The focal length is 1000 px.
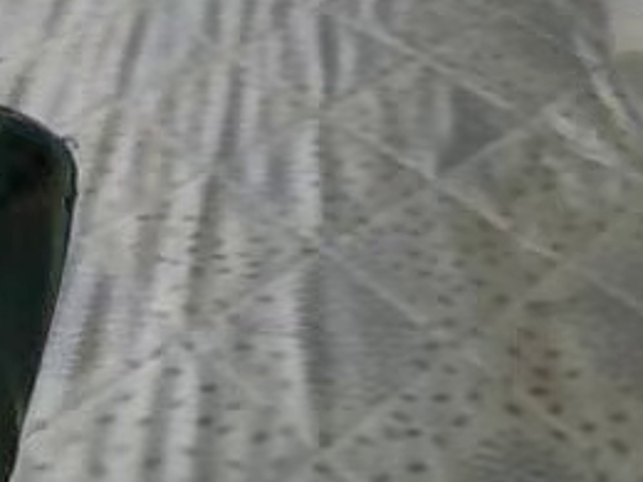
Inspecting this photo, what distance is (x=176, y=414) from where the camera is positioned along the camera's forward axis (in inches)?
20.22

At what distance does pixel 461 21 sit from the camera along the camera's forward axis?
768mm

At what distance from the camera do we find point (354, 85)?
707 millimetres

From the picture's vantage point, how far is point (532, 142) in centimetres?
66.8

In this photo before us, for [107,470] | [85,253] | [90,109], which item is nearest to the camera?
[107,470]

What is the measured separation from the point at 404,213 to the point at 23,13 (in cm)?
35.2

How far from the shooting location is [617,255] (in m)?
0.600

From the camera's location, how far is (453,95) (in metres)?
0.703

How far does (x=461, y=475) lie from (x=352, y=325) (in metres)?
0.103

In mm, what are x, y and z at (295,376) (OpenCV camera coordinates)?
(-14, 69, 531)

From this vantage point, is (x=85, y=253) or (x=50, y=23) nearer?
(x=85, y=253)

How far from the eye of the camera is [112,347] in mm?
543

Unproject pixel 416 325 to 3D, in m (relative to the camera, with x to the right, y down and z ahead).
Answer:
(0.051, 0.045, 0.559)

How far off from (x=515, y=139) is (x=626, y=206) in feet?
0.282

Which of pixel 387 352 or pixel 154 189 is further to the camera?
pixel 154 189

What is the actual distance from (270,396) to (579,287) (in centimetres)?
18.8

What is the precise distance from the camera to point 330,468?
49.5 cm

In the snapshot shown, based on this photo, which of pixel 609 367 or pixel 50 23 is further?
pixel 50 23

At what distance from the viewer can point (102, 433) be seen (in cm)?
50.6

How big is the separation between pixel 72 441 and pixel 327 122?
0.277m

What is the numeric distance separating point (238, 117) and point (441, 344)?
224 millimetres

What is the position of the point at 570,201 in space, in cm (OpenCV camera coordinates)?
(15.4, -2.5, 63.1)

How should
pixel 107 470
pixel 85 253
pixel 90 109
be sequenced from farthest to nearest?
pixel 90 109, pixel 85 253, pixel 107 470
